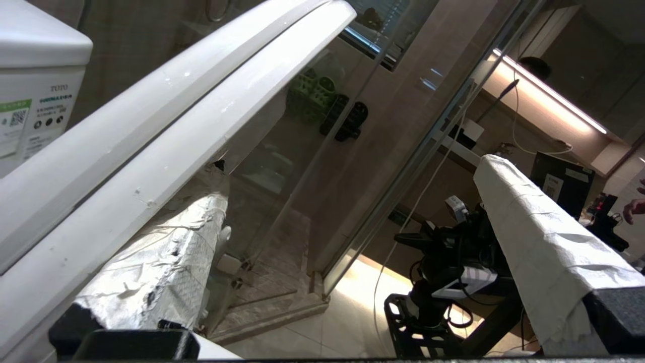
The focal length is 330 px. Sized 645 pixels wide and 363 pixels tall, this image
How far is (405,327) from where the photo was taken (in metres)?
0.718

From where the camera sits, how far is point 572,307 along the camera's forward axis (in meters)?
0.074

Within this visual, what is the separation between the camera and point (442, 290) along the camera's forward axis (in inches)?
25.94

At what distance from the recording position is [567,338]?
0.244ft

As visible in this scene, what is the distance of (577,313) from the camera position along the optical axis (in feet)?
0.236

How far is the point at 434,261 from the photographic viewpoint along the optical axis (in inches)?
26.51

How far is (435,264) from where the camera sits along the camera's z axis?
672 mm

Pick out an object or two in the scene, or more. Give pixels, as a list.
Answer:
- cistern (36, 91)
